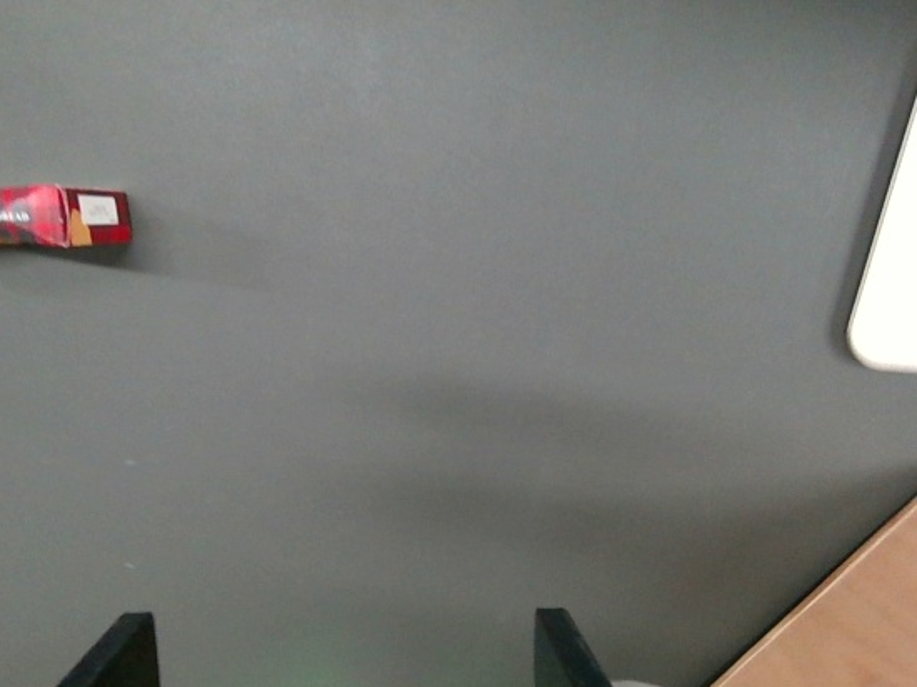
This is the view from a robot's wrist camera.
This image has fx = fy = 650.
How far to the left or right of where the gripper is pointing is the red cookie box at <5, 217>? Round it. left 25 centimeters
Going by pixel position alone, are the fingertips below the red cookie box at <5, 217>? yes
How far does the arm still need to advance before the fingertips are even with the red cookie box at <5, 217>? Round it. roughly 30 centimeters
